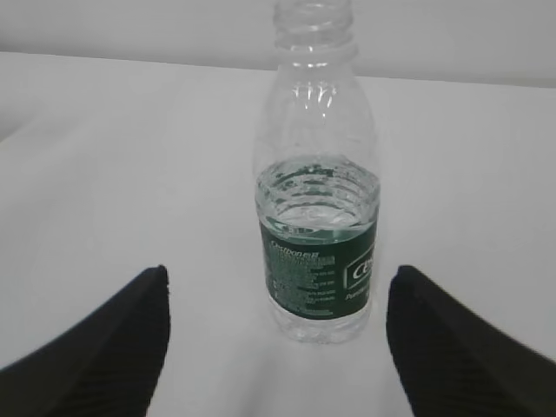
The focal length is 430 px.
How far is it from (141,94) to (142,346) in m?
0.466

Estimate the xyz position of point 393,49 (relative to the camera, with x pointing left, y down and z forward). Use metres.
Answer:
(-0.131, -0.164, 0.493)

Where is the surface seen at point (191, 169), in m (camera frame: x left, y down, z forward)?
(0.080, -0.021, 0.385)

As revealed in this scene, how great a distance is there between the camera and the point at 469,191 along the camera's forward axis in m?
0.334

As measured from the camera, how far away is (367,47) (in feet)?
1.639

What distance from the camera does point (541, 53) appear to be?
44.8 cm

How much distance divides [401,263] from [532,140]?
19.8 centimetres

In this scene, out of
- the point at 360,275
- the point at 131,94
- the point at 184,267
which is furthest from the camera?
the point at 131,94

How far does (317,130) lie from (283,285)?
81 millimetres

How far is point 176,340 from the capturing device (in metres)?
0.248

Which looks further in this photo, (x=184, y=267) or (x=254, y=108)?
(x=254, y=108)

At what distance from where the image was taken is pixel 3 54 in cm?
66.3

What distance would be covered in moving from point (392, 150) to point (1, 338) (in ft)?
1.058

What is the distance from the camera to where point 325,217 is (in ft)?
0.618

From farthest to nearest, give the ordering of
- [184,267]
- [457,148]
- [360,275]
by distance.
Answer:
[457,148] > [184,267] > [360,275]

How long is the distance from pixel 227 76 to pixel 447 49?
0.260 metres

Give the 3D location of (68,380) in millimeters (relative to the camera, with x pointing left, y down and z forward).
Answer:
(33, 30, 68)

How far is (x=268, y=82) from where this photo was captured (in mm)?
516

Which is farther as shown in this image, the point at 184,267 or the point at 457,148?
the point at 457,148

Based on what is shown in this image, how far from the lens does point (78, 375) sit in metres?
0.069

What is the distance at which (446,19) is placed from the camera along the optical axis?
45.3 centimetres

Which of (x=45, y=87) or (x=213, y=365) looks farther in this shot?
(x=45, y=87)

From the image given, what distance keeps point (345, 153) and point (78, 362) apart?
0.138m
